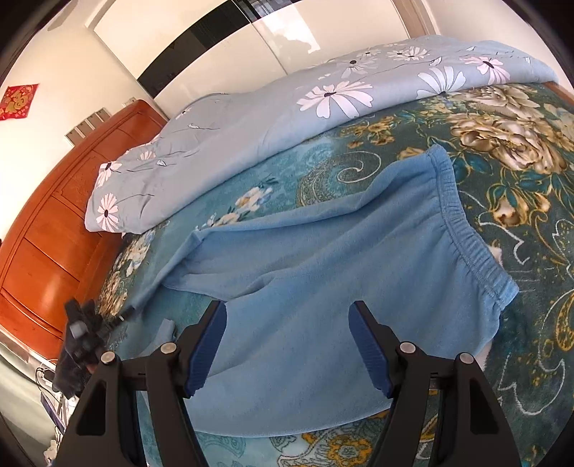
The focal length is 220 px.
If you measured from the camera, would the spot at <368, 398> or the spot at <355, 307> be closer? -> spot at <355, 307>
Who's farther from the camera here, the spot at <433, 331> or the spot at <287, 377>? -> spot at <287, 377>
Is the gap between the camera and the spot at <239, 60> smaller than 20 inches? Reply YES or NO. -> NO
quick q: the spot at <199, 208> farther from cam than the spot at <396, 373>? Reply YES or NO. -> YES
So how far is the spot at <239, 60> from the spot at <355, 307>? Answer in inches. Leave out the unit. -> 69.7
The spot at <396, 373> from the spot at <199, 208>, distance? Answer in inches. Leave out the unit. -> 22.9
